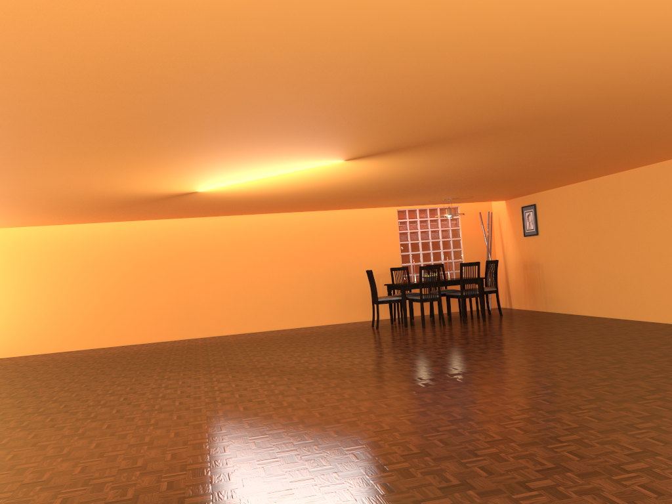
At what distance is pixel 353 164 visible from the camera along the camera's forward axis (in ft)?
15.8

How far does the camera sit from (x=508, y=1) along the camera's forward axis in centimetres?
194

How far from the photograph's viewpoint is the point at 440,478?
2.33m

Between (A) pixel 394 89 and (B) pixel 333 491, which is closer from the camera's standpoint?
(B) pixel 333 491

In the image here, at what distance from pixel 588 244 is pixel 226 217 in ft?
16.4

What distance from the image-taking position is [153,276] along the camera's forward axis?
8356mm

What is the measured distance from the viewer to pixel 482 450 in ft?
8.61

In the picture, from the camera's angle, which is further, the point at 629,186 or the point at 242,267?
the point at 242,267

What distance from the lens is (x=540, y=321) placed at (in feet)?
23.9

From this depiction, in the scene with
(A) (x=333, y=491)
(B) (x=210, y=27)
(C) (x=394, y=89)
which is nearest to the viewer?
(B) (x=210, y=27)

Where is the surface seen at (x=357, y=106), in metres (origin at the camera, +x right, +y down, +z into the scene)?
(0.12, -0.77, 3.08)

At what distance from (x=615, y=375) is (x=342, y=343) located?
10.7ft

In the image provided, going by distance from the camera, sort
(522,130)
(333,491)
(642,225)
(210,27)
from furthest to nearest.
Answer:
(642,225), (522,130), (333,491), (210,27)

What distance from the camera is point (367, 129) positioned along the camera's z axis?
3626 mm

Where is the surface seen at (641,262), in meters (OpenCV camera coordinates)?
(3.42, 0.12, 6.51)

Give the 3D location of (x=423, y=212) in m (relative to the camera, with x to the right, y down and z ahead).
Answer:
(1.41, -0.63, 9.38)

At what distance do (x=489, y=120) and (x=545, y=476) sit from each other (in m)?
2.18

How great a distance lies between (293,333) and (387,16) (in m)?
6.43

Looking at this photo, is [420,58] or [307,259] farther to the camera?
[307,259]

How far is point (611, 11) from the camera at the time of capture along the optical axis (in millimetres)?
2091

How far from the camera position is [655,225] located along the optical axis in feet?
20.6

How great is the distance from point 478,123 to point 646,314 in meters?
4.10

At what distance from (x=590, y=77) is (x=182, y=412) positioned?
3128mm
